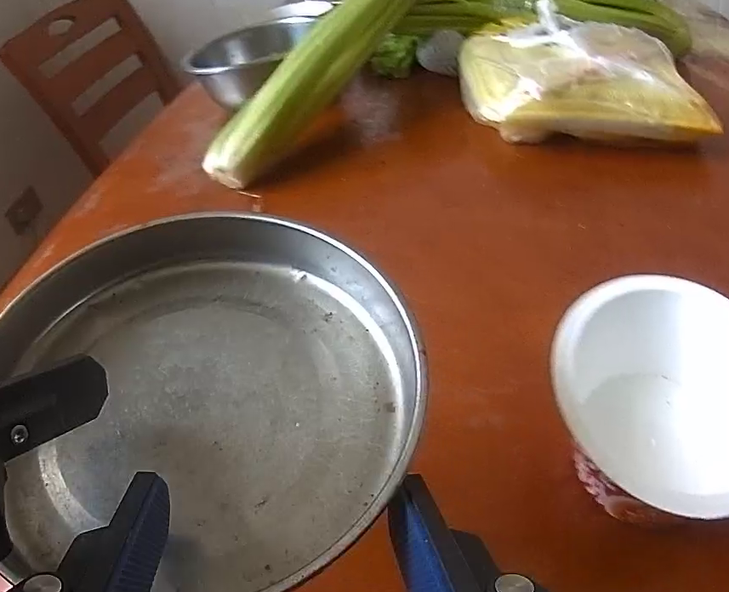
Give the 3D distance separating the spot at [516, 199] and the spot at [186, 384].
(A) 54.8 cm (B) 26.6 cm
B
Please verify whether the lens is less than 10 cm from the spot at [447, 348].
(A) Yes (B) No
B
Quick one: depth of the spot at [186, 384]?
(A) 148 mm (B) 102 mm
A
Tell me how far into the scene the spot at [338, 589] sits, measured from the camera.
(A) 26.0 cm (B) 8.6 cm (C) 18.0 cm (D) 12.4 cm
C
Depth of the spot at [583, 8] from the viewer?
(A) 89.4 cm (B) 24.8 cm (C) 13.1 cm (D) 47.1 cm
D
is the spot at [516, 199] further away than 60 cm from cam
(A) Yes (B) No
B
